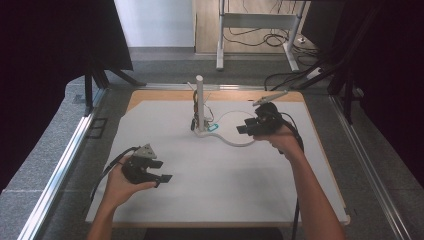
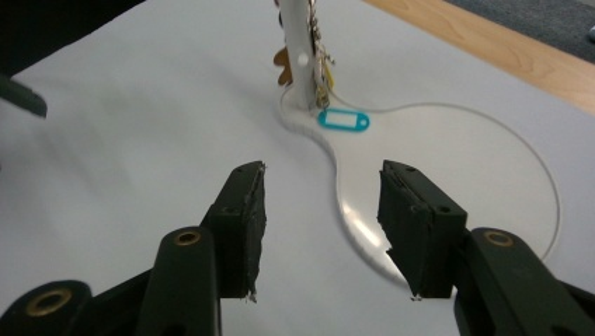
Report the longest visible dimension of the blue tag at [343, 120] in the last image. ~1.9 inches
